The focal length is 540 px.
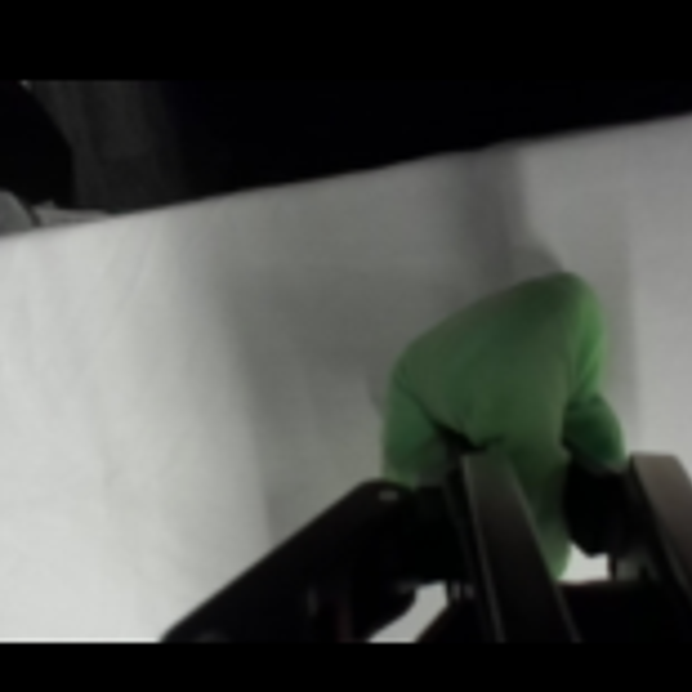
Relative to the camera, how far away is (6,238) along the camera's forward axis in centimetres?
18.5

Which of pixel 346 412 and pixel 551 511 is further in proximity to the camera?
pixel 346 412

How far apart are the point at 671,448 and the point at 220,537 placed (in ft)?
0.546

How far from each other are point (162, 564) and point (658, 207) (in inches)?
8.41

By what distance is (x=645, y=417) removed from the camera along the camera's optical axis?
0.185 m

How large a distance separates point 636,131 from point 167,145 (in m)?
1.065

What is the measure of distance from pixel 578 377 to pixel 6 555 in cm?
20.0

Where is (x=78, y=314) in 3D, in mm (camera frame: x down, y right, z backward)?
(-10, -87, -187)

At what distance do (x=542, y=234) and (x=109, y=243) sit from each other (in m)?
0.142

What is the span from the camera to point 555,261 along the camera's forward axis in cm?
18.0

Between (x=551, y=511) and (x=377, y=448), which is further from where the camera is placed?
(x=377, y=448)

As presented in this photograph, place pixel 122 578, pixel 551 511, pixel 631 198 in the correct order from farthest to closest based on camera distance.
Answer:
pixel 122 578, pixel 631 198, pixel 551 511

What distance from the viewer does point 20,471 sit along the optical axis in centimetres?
19.4

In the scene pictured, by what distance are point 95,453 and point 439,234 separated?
0.455 ft

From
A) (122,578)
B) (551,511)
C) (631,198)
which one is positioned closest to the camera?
(551,511)

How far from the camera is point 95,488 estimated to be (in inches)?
7.65

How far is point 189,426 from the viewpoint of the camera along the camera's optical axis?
0.625 ft

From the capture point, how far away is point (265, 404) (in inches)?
7.43

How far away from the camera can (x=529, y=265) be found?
0.592 feet

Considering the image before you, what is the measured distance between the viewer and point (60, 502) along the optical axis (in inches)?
7.69

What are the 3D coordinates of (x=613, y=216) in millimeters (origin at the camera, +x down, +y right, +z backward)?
(-44, 91, -178)

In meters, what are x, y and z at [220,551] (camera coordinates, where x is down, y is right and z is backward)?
(0.074, -0.044, -0.196)

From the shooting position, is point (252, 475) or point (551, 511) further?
point (252, 475)
